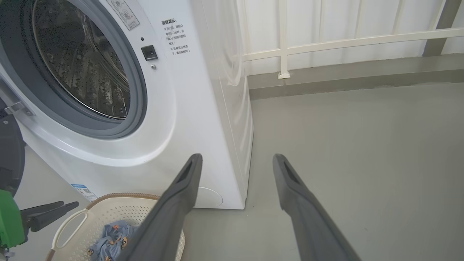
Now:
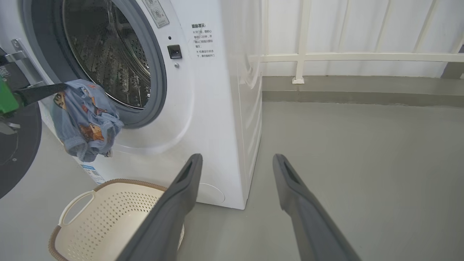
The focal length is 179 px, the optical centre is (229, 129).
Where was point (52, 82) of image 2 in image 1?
[30, 101]
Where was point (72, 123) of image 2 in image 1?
moved
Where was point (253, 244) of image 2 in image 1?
[257, 243]
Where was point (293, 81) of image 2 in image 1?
[278, 76]
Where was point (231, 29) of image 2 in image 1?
[202, 22]
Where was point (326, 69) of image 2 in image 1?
[310, 61]
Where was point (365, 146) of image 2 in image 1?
[357, 131]
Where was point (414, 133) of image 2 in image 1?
[403, 112]
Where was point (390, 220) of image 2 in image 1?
[391, 200]
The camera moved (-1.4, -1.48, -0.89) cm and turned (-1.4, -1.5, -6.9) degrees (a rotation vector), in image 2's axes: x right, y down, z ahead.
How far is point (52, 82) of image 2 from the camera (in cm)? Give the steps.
Same point in image 1: (30, 101)
Lens distortion: too large to triangulate
Depth ≈ 40.2 cm
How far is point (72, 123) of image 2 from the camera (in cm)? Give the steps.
Same point in image 1: it moved, so can't triangulate
Depth ≈ 30.2 cm
